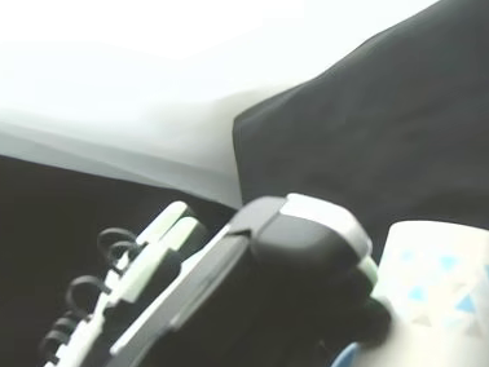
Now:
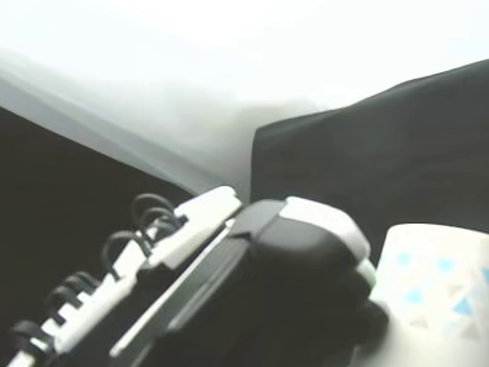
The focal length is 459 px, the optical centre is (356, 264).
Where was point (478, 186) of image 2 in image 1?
[455, 143]
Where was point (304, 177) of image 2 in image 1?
[287, 161]
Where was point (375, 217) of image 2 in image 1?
[360, 191]
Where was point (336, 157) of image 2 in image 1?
[313, 135]
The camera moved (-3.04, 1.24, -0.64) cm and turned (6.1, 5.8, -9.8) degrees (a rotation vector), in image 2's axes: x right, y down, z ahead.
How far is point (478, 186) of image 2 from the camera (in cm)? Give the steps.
Match in image 1: (455, 143)
Lens distortion: small
Without the rotation = (455, 143) rotated by (-6.1, -5.8, 9.8) degrees = (420, 209)
Disparity in x = 420 - 478 = -58 px
Pixels from centre = 420 - 356 = 64 px
Depth = (focal length · move right - pixels from centre · move ahead) / disparity = (459 · (-3.04) - 64 · (-0.64)) / (-58) = (-1395.36 - (-40.96)) / (-58) = -1354.4 / (-58) = 23.4 cm
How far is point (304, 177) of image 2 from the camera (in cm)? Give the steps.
Match in image 1: (287, 161)
Lens distortion: small
Without the rotation = (287, 161) rotated by (-6.1, -5.8, 9.8) degrees = (255, 196)
Disparity in x = 255 - 304 = -49 px
Pixels from centre = 255 - 356 = -101 px
Depth = (focal length · move right - pixels from centre · move ahead) / disparity = (459 · (-3.04) - (-101) · (-0.64)) / (-49) = (-1395.36 - 64.64) / (-49) = -1460 / (-49) = 29.8 cm
